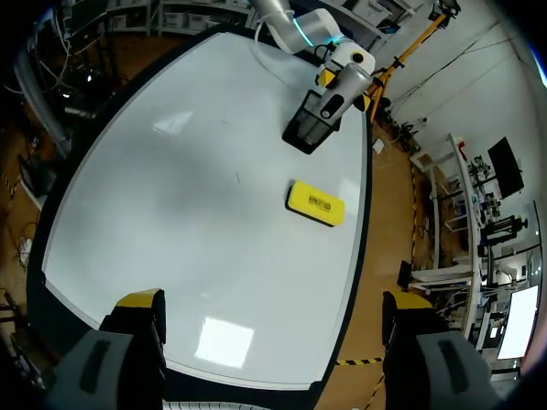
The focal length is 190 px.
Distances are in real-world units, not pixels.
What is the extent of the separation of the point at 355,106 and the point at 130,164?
39.9 centimetres

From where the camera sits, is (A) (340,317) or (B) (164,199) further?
(A) (340,317)

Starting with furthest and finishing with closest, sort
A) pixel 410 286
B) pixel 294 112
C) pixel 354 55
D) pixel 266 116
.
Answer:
pixel 410 286 > pixel 294 112 > pixel 266 116 > pixel 354 55

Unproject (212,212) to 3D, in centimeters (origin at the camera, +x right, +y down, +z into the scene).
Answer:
(-9.7, 1.2, 29.5)

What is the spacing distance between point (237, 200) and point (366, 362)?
1719mm

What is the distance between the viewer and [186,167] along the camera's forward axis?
0.991 ft

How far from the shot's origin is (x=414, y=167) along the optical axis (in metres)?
2.02

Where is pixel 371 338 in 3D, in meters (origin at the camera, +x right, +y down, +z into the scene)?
(0.798, 1.076, 1.142)

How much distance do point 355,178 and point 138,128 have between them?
48.5 centimetres

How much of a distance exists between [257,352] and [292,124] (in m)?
0.41

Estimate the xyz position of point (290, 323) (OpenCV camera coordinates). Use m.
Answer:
(0.029, 0.198, 0.279)

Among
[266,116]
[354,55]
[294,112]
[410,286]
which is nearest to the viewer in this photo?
[354,55]

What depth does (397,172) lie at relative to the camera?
5.941ft

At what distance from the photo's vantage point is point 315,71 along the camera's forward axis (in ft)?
1.76

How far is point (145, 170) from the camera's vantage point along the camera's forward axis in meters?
0.28

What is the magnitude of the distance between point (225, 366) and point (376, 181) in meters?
1.81

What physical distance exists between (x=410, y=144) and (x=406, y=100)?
2.185 ft

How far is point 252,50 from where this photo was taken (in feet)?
1.55

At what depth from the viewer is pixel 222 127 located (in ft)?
1.14

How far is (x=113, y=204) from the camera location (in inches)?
9.40

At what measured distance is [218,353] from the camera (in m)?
0.23

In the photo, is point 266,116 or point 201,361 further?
point 266,116
